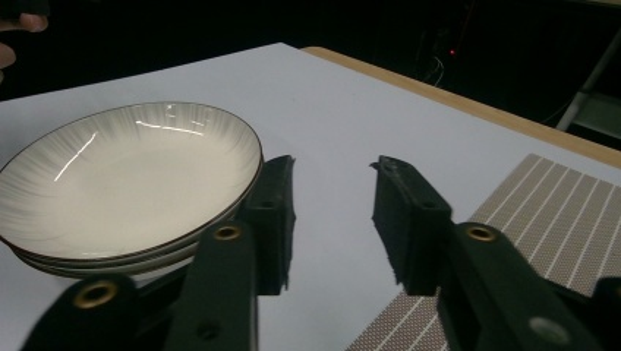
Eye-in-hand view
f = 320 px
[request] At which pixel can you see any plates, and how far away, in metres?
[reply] 125,176, 0.279 m
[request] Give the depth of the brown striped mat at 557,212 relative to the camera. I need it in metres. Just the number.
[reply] 0.272
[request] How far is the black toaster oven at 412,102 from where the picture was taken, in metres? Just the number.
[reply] Black toaster oven not visible.
